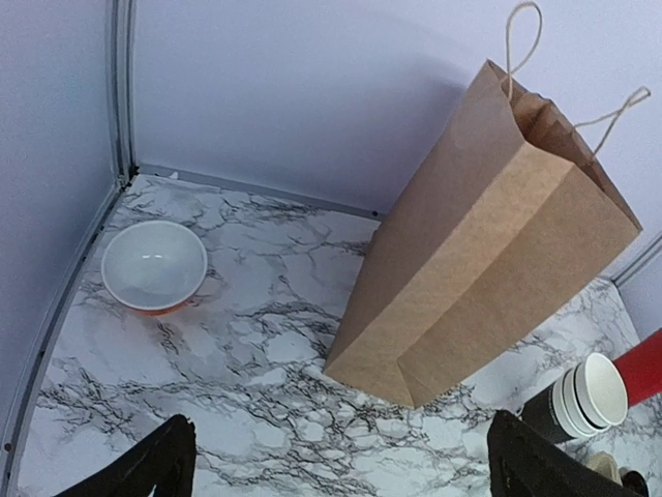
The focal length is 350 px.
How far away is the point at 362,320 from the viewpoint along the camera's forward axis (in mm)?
313

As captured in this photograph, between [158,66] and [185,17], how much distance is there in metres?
0.084

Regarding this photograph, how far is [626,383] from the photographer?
45.4 cm

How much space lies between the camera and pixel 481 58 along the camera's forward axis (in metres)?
0.398

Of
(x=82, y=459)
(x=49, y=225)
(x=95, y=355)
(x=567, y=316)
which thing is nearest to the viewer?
(x=82, y=459)

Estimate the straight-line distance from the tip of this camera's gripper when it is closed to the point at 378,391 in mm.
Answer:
295

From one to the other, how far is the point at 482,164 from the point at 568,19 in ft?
1.258

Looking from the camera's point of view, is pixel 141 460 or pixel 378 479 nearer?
pixel 141 460

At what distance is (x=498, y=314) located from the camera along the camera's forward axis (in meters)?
0.250

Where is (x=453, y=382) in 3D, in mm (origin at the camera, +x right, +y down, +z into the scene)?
(111, 122, 308)

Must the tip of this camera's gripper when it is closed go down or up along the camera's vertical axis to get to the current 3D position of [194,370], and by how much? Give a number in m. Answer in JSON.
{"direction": "down", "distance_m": 0.066}

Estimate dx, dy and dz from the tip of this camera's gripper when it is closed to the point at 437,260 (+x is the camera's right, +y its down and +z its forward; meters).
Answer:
(0.064, -0.050, 0.128)

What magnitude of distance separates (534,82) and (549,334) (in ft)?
1.370

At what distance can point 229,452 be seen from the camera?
11.30 inches

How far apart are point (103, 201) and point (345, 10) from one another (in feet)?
1.472

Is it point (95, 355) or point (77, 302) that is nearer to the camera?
point (95, 355)

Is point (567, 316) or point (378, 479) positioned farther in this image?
point (567, 316)

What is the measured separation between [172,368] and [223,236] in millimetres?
194

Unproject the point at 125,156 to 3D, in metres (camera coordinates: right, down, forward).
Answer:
(-0.342, -0.159, 0.479)

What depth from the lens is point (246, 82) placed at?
42.8 centimetres

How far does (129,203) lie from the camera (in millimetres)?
436

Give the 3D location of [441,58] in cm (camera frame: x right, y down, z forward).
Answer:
(13.9, -26.2, 40.3)

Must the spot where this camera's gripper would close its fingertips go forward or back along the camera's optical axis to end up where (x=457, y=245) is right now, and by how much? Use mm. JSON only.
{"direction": "forward", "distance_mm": 119}

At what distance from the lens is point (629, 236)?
159 mm

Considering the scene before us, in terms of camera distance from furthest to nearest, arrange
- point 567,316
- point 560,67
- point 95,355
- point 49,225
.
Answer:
1. point 567,316
2. point 560,67
3. point 49,225
4. point 95,355

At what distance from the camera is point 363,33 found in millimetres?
382

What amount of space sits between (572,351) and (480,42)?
20.94 inches
